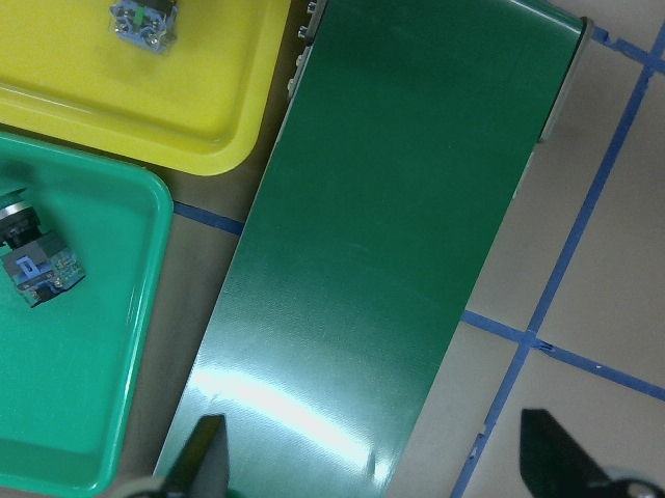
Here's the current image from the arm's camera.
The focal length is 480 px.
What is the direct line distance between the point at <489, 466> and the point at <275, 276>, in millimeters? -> Around 263 millimeters.
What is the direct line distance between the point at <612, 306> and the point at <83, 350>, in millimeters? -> Around 422 millimeters.
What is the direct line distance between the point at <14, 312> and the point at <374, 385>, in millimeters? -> Around 269 millimeters.
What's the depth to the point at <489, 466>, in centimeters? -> I'd say 41.2 centimeters.
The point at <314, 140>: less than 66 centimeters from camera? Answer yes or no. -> Yes
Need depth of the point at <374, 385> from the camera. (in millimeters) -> It's about 316 millimeters away.
